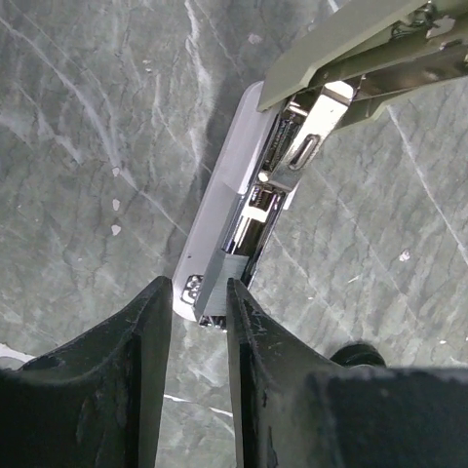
Does the ray from the fingers go within 5 cm of the stapler at pixel <390, 48>? Return a boolean.
Answer:
False
What's the along-axis gap between the gripper tips and the stapler at pixel <390, 48> (cm)? A rough figure will do. Reply in plain English.
Answer:
2 cm from the fingertips.
